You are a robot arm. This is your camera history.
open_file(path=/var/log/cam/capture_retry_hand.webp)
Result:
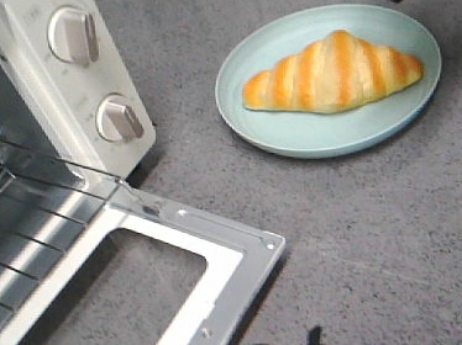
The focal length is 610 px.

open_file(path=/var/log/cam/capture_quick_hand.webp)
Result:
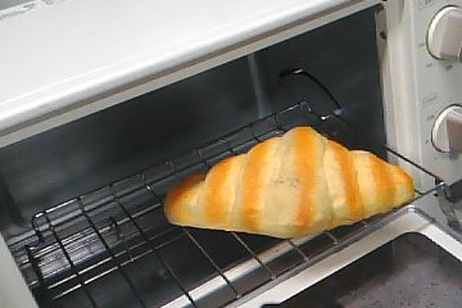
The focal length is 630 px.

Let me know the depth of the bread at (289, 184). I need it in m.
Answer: roughly 0.370 m
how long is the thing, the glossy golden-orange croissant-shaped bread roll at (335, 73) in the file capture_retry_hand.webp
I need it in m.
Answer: roughly 0.143 m
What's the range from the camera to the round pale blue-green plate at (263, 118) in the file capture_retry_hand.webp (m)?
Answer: roughly 0.542 m
